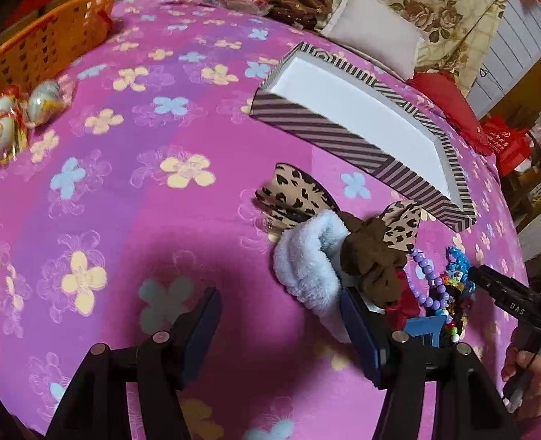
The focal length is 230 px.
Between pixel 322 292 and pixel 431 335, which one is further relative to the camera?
pixel 431 335

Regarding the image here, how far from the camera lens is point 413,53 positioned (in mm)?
636

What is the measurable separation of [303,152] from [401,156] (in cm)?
17.2

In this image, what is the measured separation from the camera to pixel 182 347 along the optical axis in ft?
0.221

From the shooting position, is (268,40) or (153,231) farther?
(268,40)

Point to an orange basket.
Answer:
(37, 46)

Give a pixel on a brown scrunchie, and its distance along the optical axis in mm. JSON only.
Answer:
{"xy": [376, 264], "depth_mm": 115}

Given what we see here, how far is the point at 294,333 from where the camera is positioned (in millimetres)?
141

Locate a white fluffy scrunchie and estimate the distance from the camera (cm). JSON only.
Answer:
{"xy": [304, 264], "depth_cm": 12.7}

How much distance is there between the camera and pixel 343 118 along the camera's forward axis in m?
0.278

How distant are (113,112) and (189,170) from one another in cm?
12.0

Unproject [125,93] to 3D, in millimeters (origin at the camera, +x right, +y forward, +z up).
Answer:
(-162, 192, 143)

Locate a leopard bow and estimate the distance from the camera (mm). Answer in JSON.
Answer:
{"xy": [292, 197], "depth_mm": 153}

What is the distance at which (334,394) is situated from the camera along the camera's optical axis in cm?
12.5

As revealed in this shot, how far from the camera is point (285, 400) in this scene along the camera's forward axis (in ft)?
0.382

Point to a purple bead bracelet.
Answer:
(428,275)

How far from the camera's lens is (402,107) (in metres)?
0.345

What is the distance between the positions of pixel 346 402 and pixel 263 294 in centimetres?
10.5

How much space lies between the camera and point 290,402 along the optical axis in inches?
4.57

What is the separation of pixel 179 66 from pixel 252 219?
0.234 metres

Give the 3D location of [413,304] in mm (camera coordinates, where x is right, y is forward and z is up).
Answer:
(111, 146, -65)

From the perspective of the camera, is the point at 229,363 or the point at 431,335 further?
the point at 431,335
